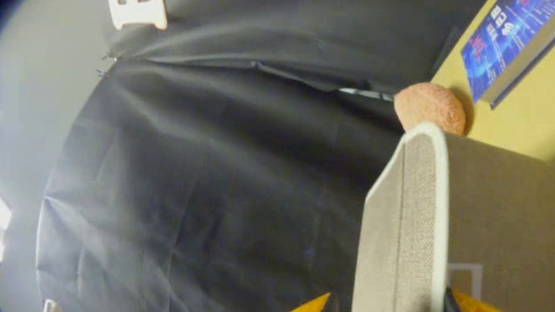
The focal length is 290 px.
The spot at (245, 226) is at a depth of 75.1 cm.
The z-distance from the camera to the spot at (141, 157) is 92.4 cm.
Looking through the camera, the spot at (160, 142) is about 93.5 cm away.
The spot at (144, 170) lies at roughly 89.7 cm from the camera.
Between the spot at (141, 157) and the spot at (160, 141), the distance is 9.3 cm.
